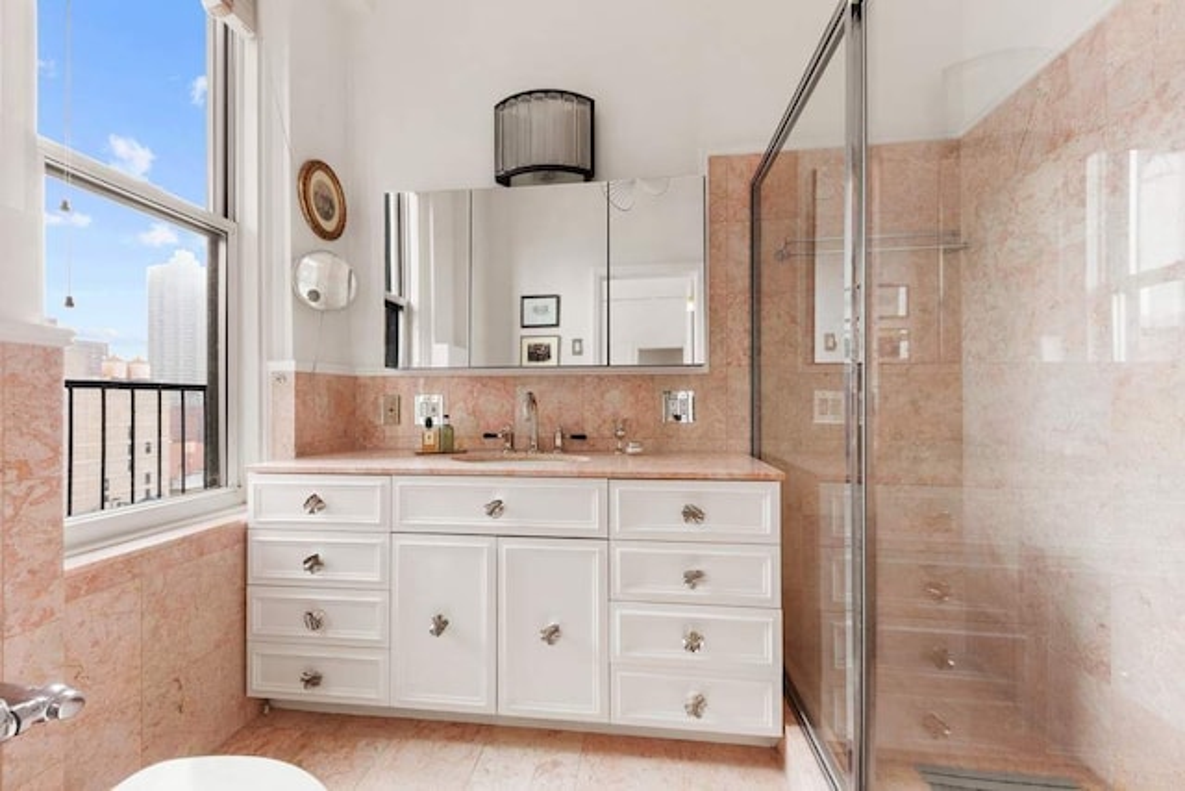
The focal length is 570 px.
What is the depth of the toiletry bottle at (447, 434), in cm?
225.2
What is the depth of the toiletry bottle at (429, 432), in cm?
225.0
